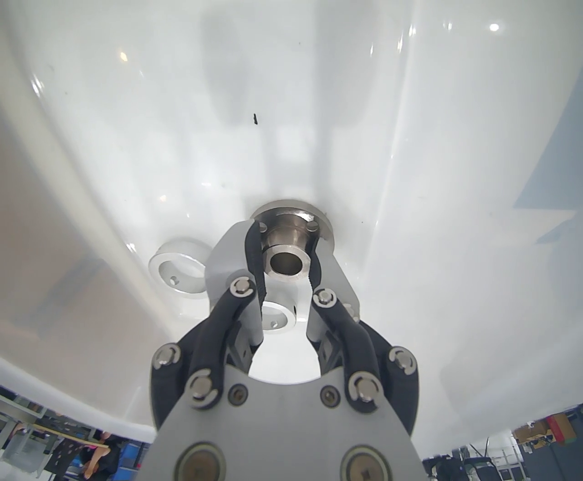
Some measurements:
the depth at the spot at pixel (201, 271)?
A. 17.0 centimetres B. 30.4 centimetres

A.

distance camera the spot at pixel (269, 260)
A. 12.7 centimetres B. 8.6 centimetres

A.

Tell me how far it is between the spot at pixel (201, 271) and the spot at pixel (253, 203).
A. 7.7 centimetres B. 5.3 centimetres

A.

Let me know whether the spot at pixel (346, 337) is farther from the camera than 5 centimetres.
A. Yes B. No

A.

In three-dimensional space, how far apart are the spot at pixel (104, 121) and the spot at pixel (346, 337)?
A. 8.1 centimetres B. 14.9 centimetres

B.

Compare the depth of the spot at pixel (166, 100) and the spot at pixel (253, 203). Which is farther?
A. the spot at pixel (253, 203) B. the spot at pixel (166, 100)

A.

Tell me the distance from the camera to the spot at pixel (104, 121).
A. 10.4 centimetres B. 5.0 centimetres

A.

